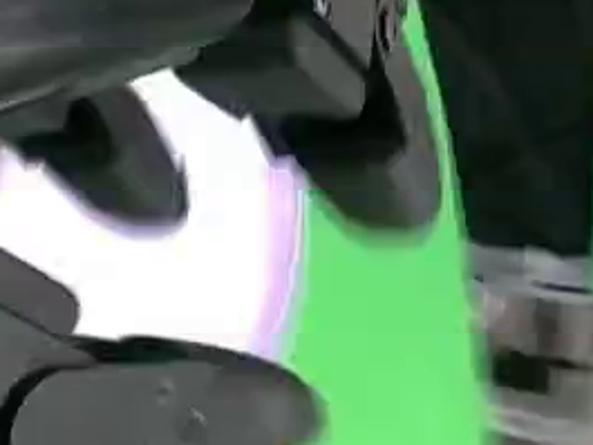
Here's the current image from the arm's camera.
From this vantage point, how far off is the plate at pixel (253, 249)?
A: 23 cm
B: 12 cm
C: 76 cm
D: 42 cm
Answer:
D
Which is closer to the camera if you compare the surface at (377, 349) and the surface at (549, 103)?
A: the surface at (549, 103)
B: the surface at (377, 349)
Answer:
B
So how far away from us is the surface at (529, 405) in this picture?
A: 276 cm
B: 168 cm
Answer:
B
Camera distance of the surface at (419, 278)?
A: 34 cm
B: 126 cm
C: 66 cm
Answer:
C
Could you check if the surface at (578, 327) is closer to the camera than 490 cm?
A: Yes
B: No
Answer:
A
